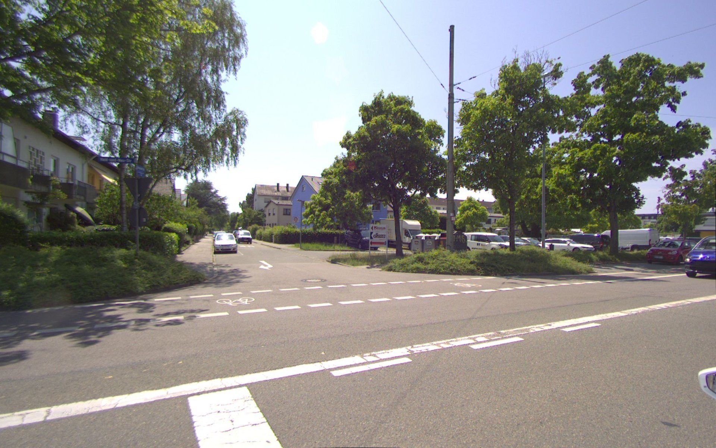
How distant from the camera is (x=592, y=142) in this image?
19753 millimetres

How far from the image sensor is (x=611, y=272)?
15106 mm

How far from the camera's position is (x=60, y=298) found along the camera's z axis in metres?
7.69

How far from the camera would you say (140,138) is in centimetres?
1635

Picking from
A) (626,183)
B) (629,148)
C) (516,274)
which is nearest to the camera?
(516,274)

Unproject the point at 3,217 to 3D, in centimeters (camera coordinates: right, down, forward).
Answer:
(-1127, -28, 1160)

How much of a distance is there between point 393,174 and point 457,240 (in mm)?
6452

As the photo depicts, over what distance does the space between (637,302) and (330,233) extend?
39163 mm

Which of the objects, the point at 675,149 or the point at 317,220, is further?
the point at 317,220

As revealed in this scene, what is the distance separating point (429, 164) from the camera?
2375 centimetres

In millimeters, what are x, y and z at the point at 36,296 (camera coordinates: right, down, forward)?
(-6524, 1346, 7391)

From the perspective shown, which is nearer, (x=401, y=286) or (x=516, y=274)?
(x=401, y=286)

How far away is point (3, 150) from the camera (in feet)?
48.0

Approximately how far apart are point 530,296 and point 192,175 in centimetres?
1704

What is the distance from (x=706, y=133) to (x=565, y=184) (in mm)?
7800

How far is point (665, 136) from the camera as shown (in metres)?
19.0

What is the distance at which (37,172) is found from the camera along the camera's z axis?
1845 cm

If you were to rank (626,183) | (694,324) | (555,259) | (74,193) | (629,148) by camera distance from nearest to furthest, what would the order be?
1. (694,324)
2. (555,259)
3. (629,148)
4. (74,193)
5. (626,183)

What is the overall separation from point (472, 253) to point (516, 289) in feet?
20.7

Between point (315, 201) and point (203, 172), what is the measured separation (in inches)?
929

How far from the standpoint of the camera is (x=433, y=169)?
23.6 meters

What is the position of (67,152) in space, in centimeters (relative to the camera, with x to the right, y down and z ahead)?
(-1958, -477, 2450)

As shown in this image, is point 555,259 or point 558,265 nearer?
point 558,265
